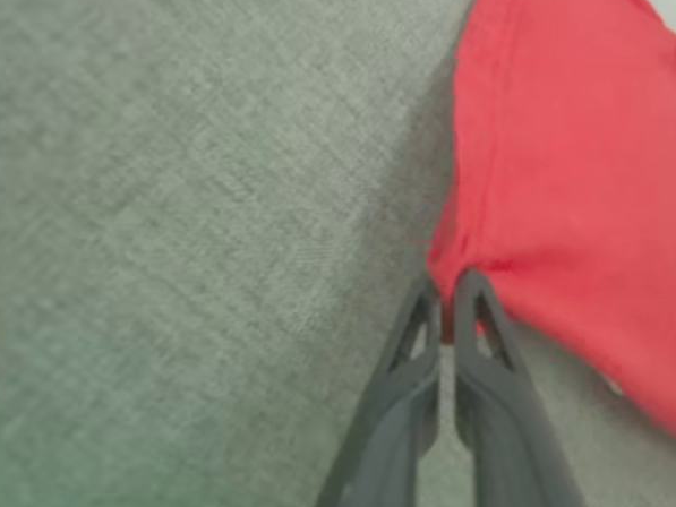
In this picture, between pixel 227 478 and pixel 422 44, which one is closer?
pixel 227 478

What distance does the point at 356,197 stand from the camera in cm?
12.0

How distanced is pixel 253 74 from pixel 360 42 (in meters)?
0.03

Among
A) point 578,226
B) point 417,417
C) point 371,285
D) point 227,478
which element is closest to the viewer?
point 417,417

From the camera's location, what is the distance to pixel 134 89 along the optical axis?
104mm

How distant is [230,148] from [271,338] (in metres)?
0.04

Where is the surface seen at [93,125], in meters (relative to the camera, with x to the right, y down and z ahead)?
(-0.040, -0.021, 0.099)

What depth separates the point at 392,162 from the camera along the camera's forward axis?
12.9 cm

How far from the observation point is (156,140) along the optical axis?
103 mm

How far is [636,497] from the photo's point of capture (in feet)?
0.47

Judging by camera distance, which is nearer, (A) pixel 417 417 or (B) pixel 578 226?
(A) pixel 417 417

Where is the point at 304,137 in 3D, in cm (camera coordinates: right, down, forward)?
(-0.7, -2.4, 11.9)

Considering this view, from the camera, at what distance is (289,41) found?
0.12m

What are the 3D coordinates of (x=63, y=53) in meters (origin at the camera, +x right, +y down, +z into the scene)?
(-0.045, -0.033, 0.100)

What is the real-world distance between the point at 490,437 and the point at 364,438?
0.02m

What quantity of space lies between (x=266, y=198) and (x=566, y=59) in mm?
128

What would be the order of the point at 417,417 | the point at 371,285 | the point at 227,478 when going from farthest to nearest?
the point at 371,285, the point at 227,478, the point at 417,417

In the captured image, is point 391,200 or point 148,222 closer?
point 148,222

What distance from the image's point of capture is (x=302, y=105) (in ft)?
0.40

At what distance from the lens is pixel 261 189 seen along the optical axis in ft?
0.36

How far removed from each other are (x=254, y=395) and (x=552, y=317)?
0.247ft

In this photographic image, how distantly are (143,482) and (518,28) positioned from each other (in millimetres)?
160

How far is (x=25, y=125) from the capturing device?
9.5 cm
